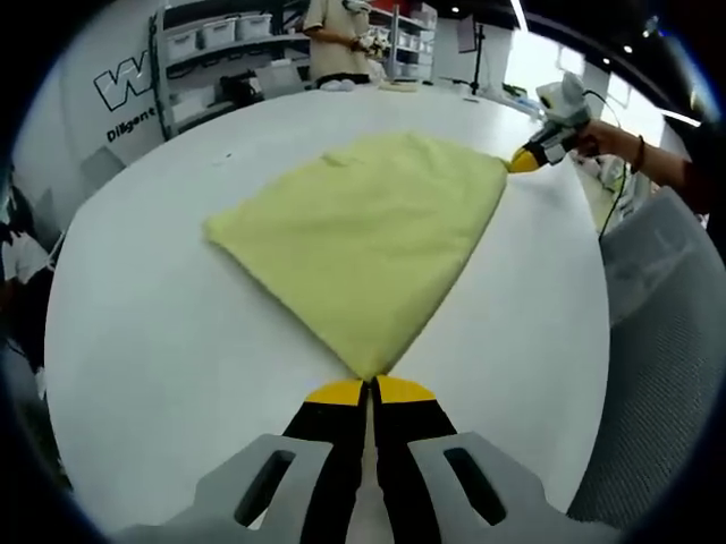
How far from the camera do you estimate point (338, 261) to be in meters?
0.173

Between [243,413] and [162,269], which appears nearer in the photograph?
[243,413]

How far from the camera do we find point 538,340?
140 millimetres

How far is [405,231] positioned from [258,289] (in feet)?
0.411

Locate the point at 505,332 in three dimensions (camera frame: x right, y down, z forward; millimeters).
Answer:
(96, 43, 146)

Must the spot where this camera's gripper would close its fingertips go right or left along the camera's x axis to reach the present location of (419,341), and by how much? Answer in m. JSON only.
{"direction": "right", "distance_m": 0.034}

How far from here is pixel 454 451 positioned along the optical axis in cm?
5.4

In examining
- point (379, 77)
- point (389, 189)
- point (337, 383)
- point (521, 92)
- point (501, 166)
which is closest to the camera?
point (337, 383)

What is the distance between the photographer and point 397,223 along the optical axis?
20.3 centimetres

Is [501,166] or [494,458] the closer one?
[494,458]

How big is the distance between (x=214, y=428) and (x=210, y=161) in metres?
0.422

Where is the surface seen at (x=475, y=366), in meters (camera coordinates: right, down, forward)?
(0.067, 0.059, 0.132)

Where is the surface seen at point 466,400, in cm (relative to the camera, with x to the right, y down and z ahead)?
(5.7, 7.5, 11.8)

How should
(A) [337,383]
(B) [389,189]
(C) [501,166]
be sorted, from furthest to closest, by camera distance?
(C) [501,166] → (B) [389,189] → (A) [337,383]

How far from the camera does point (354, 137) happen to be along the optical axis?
14.58 inches

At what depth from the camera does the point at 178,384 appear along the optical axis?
0.360ft

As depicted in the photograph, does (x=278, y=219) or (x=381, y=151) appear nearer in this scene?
(x=278, y=219)

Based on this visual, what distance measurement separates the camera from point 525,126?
0.733 meters

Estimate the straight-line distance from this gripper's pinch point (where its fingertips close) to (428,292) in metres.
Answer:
0.067

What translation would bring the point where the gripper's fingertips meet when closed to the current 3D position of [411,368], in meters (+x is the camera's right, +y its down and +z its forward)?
(0.027, 0.006, 0.007)

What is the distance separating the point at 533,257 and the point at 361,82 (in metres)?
1.510

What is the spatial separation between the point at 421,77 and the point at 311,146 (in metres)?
4.775

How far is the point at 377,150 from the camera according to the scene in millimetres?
317

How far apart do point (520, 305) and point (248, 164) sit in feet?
1.247

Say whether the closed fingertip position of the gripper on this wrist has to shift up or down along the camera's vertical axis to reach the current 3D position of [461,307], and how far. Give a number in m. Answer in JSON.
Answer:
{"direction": "up", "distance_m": 0.025}

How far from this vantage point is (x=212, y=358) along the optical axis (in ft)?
0.414

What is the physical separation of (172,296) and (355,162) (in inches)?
10.01
